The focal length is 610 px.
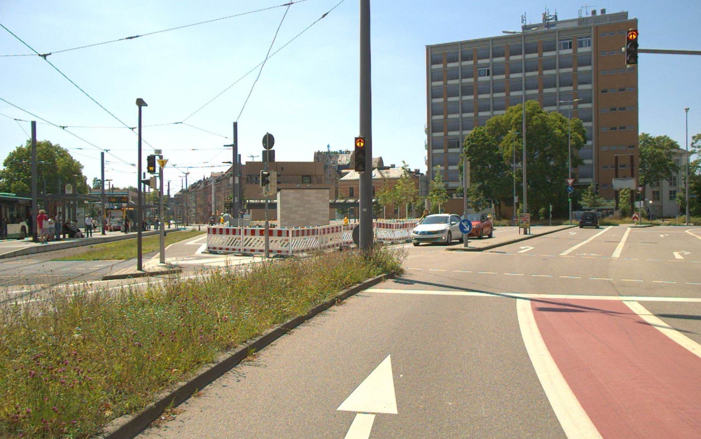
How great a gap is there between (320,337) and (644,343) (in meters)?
3.99

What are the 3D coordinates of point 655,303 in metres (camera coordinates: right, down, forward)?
(5.38, 1.42, 10.65)

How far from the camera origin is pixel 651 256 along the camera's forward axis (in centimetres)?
2136

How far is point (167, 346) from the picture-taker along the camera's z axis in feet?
18.1

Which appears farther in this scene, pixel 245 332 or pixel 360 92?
pixel 360 92

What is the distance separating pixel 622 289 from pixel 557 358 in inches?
274

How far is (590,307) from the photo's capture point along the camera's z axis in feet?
33.4

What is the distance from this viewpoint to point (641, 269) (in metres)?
17.0

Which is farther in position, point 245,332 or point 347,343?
point 347,343

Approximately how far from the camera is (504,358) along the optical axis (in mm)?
6790

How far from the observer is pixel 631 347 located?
284 inches

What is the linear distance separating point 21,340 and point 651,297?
10.5 m

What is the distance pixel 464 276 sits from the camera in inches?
585

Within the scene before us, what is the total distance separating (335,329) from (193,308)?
6.71 feet

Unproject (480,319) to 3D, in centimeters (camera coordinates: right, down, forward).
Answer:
(196, 142, 910)

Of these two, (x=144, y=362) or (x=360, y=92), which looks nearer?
(x=144, y=362)

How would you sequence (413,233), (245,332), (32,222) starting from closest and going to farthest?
(245,332) → (413,233) → (32,222)

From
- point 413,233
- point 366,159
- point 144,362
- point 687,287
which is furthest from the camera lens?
point 413,233

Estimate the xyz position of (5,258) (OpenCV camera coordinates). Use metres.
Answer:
(-14.36, 1.56, 25.43)

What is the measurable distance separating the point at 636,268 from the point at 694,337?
9.96 metres

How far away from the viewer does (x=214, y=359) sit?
19.0 ft

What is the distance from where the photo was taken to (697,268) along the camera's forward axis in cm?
1710

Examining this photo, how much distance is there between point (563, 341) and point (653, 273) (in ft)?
32.3
